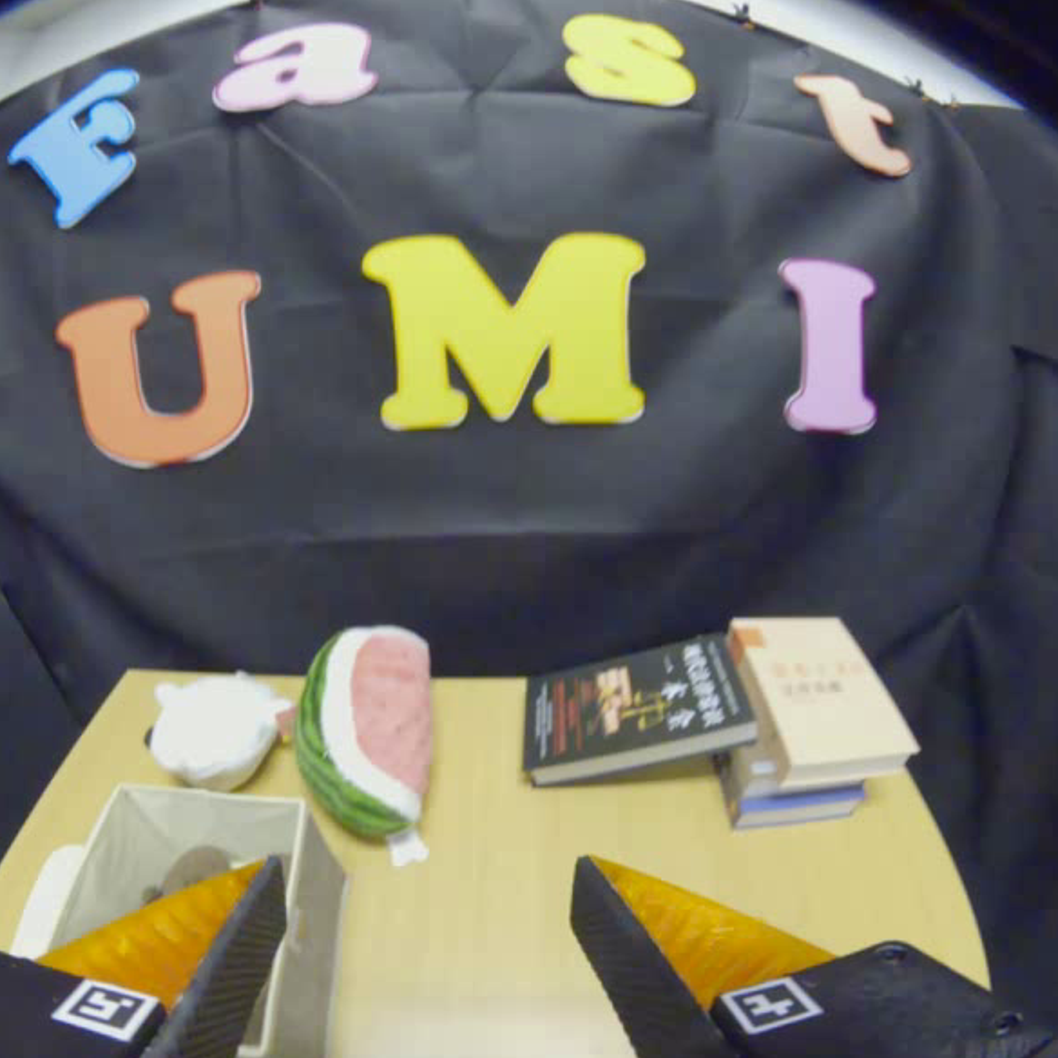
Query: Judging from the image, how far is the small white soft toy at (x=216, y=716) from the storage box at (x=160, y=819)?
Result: 186 mm
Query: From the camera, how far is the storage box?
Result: 489 mm
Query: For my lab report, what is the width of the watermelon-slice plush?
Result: 149 mm
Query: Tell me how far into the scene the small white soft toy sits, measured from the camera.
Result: 651 mm
